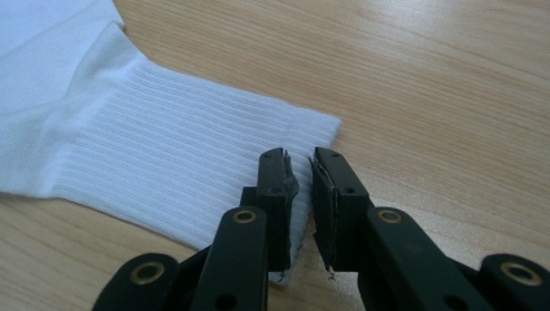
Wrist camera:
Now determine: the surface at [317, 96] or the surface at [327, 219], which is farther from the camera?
the surface at [317, 96]
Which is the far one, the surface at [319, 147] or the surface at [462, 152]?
the surface at [462, 152]
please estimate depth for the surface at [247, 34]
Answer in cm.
15.3 centimeters
